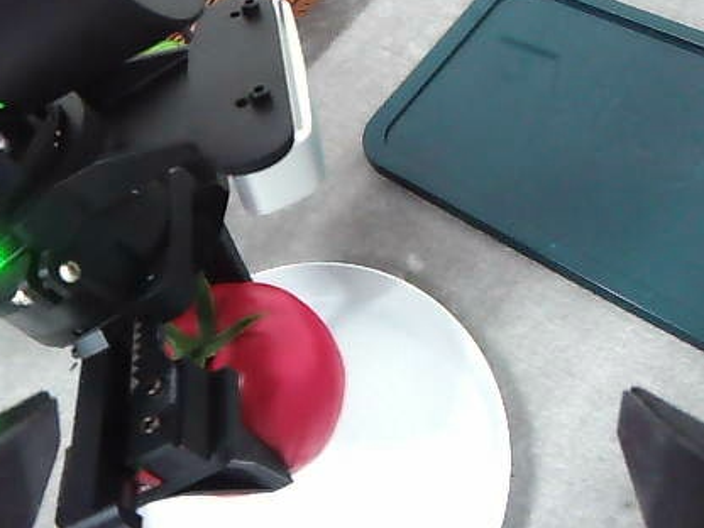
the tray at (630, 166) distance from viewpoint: 0.390 meters
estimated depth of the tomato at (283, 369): 0.235 meters
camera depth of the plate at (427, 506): 0.331 meters
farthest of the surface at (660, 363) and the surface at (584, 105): the surface at (584, 105)
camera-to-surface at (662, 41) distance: 0.423 meters
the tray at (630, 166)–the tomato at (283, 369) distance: 0.239 meters
